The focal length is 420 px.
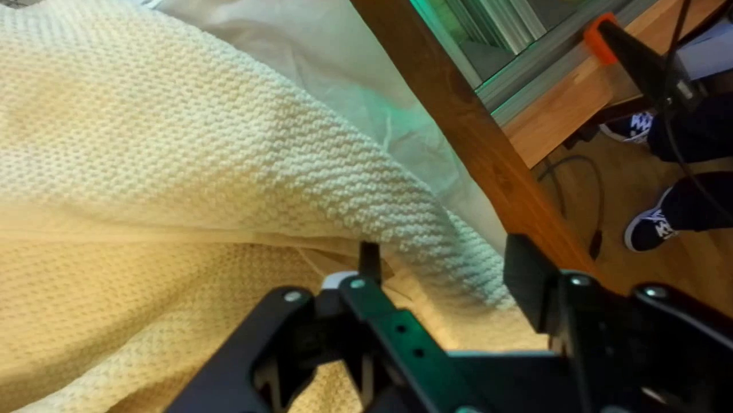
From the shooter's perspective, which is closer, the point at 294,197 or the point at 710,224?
the point at 294,197

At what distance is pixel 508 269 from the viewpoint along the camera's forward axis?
0.17 metres

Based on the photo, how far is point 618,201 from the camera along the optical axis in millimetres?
1274

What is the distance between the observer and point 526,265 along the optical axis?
147mm

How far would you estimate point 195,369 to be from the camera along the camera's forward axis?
0.20 meters

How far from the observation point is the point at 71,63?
18.1 centimetres

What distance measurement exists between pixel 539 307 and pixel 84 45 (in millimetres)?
213

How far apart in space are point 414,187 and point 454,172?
102 mm

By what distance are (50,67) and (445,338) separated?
8.00 inches

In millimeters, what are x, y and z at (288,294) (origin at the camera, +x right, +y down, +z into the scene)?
(-22, 23, 115)

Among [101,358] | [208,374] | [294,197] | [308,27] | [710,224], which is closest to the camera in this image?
[208,374]

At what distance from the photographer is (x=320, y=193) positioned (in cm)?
15.7

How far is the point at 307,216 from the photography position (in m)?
0.16

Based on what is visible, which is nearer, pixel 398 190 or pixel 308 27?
pixel 398 190

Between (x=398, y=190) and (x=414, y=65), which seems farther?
(x=414, y=65)

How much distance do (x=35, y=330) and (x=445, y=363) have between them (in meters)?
0.20

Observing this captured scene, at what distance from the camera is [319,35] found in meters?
0.26

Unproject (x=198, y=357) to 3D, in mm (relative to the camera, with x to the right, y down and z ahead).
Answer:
(-79, 69, 195)

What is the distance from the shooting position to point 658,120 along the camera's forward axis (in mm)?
1208

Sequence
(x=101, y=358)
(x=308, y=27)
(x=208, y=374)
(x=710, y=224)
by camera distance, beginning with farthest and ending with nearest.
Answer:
(x=710, y=224), (x=308, y=27), (x=101, y=358), (x=208, y=374)

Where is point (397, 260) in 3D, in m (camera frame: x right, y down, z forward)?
(0.011, 0.019, 0.157)

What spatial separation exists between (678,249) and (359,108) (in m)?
1.46

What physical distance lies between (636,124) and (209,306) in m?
1.38
